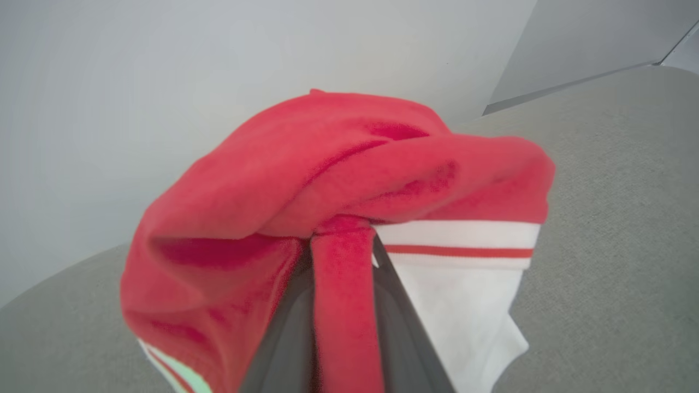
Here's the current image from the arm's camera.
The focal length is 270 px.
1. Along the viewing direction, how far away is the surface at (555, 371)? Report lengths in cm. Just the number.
19.1
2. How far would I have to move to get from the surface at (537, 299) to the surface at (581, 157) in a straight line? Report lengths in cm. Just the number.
21.1
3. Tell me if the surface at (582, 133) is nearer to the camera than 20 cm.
no
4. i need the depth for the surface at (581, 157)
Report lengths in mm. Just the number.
322
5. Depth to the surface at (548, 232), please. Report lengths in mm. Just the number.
259
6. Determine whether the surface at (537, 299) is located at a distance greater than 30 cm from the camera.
no
